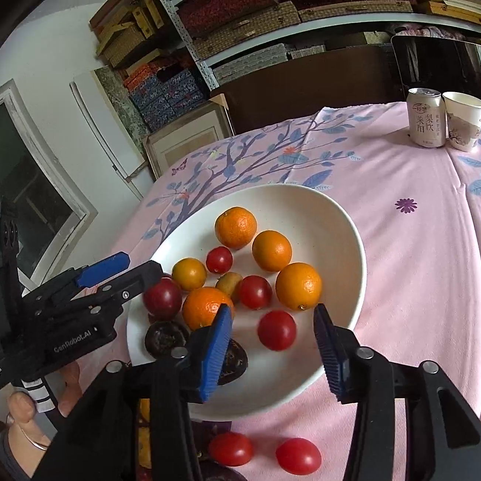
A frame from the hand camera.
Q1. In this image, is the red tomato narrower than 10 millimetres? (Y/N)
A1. N

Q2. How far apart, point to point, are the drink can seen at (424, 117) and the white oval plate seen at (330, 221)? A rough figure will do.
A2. 244 millimetres

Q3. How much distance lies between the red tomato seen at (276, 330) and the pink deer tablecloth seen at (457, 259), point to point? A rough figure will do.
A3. 173 millimetres

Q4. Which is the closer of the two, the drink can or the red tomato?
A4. the red tomato

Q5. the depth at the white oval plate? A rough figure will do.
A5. 206 millimetres

